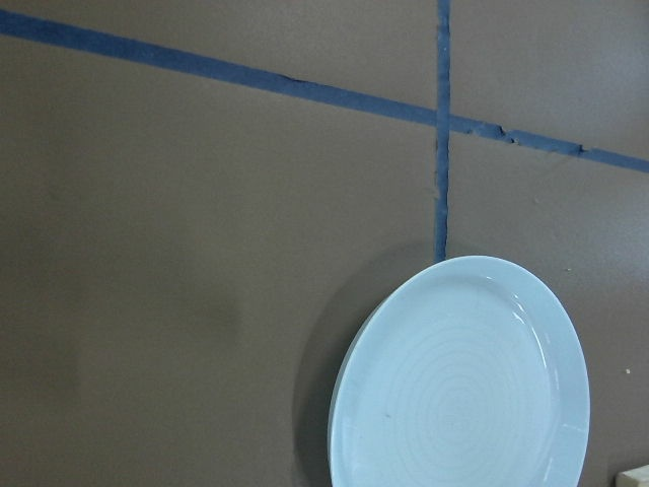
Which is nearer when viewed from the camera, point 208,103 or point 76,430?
point 76,430

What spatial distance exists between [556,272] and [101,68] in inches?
11.80

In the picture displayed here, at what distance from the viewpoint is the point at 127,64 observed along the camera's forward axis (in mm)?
208

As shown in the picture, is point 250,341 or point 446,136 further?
point 446,136

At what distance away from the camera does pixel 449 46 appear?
29.2cm

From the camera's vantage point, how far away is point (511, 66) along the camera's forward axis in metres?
0.315

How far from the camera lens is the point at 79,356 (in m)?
0.195

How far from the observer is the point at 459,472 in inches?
10.87

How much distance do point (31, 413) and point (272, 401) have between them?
0.101m

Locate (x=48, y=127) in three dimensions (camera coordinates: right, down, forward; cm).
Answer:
(-11.4, -4.9, 19.3)

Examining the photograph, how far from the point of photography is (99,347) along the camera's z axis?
19.8 cm

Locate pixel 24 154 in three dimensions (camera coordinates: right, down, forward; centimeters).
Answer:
(-12.1, -3.7, 18.9)

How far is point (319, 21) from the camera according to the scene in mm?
252

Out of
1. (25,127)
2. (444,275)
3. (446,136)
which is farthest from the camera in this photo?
(446,136)

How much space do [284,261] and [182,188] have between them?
6.0 centimetres

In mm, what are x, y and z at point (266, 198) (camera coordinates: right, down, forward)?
(-29, -24, 234)

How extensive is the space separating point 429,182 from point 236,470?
0.186m

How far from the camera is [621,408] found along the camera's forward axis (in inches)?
13.85

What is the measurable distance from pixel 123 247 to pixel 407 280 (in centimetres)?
15.1

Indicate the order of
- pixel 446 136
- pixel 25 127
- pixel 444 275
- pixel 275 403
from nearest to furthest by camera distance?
pixel 25 127 < pixel 275 403 < pixel 444 275 < pixel 446 136

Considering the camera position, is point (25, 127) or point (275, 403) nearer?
point (25, 127)

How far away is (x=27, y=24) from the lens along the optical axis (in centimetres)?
19.1

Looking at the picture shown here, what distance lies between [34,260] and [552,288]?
1.001 ft
